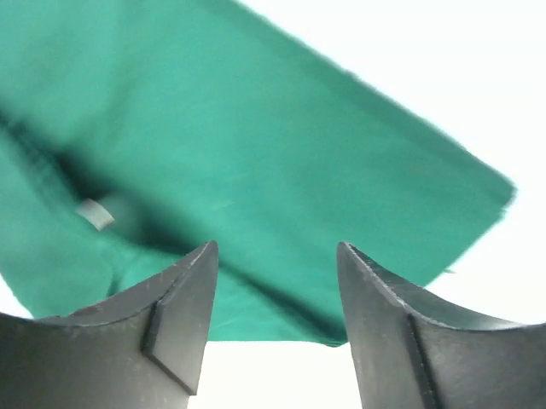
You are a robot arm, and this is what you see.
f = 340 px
Compute the depth of point (x=234, y=185) in camera coordinates.
=> Roughly 0.270 m from the viewpoint.
For this image, determine the depth of point (x=124, y=102).
=> 0.274 m, roughly.
What depth does the camera see point (x=192, y=129) at?
=> 0.262 m from the camera.
checking depth order, point (x=94, y=262) or point (x=273, y=53) nearer the camera?
=> Point (x=273, y=53) is nearer the lens.
So is point (x=412, y=203) further from the camera than 0.1 m, would you say? (yes/no)
=> yes
Estimate how far point (x=412, y=203) lies from point (x=234, y=185) in the physical scene.
=> About 0.135 m, straight-line.
